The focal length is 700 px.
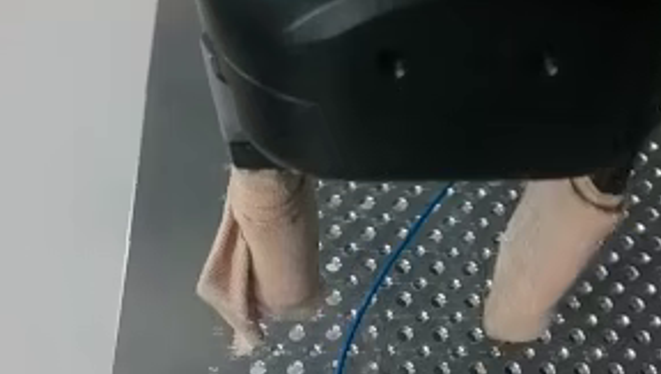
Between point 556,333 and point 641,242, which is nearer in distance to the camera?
point 556,333

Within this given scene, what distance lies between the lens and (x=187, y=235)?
0.394 metres

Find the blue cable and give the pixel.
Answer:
[356,317]

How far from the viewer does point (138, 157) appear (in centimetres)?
41.6

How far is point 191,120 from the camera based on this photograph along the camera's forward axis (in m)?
0.430

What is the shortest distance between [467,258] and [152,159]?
0.192 metres

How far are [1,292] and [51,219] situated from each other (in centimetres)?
4.7

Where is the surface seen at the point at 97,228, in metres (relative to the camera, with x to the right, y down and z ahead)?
(-0.128, 0.023, 0.392)

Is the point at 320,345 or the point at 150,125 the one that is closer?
the point at 320,345

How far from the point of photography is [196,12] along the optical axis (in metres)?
0.466

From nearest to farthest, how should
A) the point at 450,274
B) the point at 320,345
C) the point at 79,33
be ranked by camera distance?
the point at 320,345 → the point at 450,274 → the point at 79,33

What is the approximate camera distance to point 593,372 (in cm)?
37.4

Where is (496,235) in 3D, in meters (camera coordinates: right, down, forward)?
(0.099, 0.029, 0.410)

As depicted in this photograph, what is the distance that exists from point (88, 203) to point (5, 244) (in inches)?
1.84

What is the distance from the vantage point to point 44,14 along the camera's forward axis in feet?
1.503

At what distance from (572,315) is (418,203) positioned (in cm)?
11.0

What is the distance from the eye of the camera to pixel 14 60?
1.440ft

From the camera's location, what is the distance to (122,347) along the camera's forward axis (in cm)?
36.1
